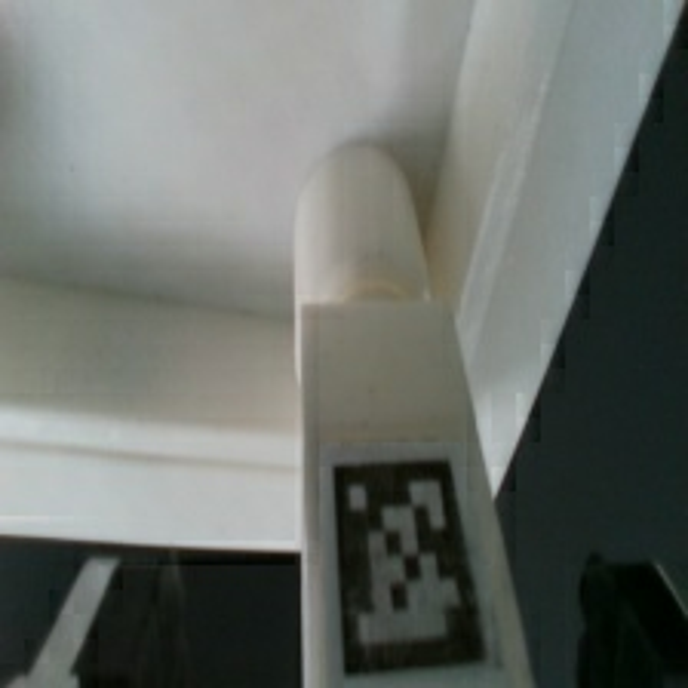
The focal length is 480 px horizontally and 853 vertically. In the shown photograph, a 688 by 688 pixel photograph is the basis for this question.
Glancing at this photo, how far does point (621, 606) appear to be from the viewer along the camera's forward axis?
75mm

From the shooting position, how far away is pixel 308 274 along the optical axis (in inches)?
4.32

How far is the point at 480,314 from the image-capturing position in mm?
111

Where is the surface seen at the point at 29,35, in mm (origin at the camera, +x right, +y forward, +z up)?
(-67, 102, 36)

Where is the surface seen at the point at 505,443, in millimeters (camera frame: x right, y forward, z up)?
(42, 130, -16)

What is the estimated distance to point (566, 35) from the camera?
0.086 meters

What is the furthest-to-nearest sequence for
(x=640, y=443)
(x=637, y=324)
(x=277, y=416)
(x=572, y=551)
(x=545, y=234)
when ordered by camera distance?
(x=572, y=551)
(x=640, y=443)
(x=637, y=324)
(x=277, y=416)
(x=545, y=234)

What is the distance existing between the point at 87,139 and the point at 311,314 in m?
0.061

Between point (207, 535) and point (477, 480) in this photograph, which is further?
point (207, 535)

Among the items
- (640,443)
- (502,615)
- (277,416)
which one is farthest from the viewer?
(640,443)

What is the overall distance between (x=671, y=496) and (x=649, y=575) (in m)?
0.149

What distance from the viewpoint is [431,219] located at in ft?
0.418

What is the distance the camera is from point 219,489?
0.127 metres

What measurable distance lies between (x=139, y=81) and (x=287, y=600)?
13.5cm

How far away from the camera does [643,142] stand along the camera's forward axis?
0.424 ft

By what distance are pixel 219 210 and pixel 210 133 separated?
0.012 metres

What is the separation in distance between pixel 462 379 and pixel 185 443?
0.223ft

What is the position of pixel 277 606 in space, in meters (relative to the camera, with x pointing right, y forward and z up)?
(-0.030, 0.204, -0.063)

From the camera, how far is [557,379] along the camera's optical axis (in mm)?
164

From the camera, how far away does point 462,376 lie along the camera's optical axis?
0.300 ft

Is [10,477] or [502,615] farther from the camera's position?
[10,477]

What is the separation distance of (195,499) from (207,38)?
0.212 feet

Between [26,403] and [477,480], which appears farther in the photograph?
[26,403]
